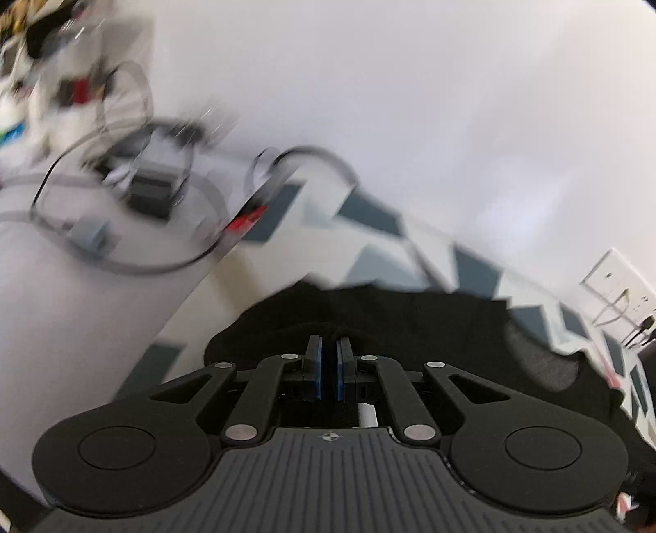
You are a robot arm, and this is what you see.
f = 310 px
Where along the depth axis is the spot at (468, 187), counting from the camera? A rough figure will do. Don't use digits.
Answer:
forty-one centimetres
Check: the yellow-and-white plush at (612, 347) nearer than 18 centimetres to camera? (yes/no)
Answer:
not in the image
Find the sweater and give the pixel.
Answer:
(471, 328)
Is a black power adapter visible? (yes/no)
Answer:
yes
